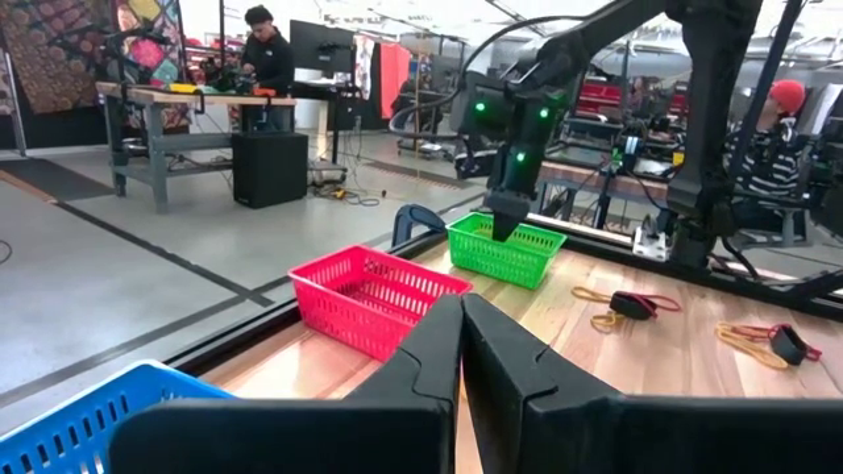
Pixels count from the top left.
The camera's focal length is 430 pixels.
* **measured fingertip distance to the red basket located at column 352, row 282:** 38 cm
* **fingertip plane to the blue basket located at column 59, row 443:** 8 cm
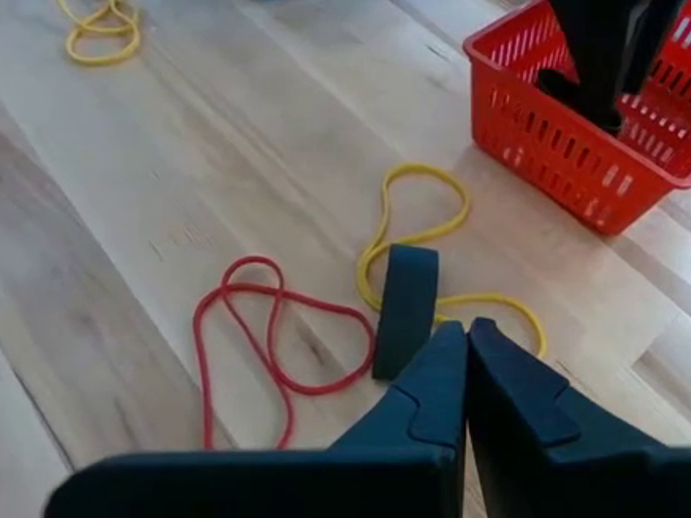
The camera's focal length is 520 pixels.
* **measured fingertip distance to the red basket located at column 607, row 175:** 14 cm
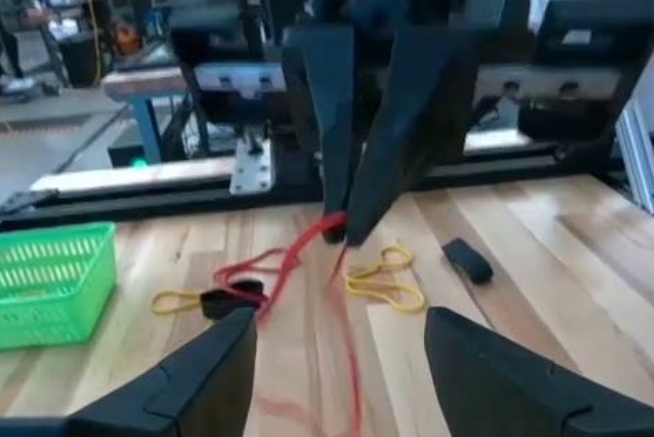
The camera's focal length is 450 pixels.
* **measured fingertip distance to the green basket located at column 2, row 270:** 44 cm
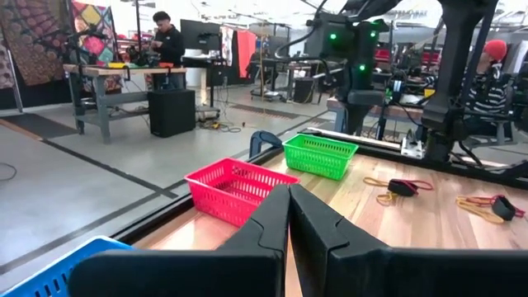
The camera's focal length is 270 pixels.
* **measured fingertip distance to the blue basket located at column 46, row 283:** 25 cm
